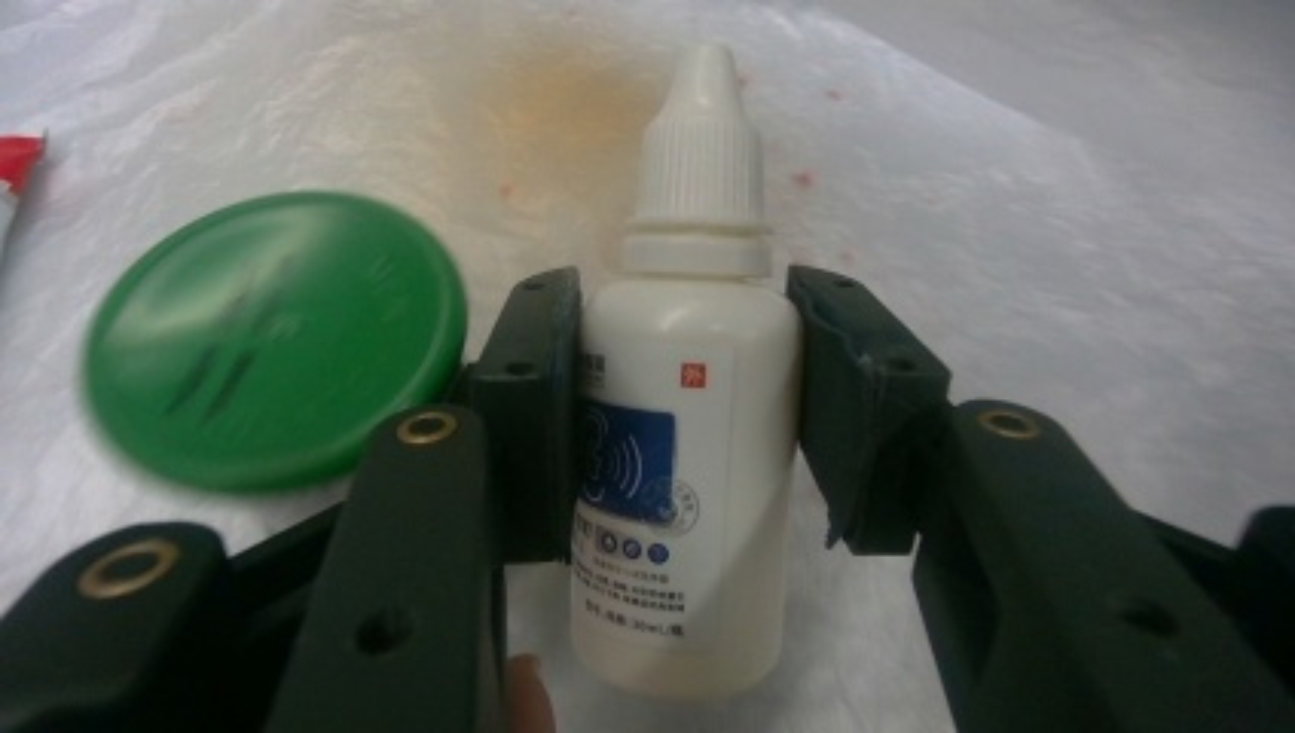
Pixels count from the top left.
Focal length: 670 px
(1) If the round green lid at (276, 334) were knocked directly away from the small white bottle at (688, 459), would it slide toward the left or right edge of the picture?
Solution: left
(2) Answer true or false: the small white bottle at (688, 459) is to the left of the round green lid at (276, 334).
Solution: false
